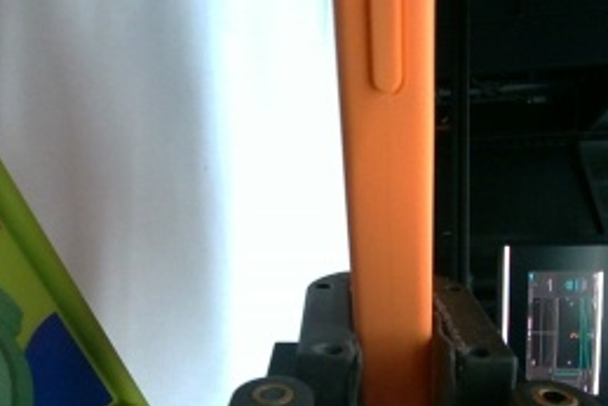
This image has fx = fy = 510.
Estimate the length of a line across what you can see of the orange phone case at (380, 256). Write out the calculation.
Physical size ≈ 1.2 cm
Endpoints: (353, 256), (430, 256)
Size in the image = 430 - 353 = 77 px
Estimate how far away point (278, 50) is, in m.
0.27
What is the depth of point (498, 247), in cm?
139.0
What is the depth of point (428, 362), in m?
0.08
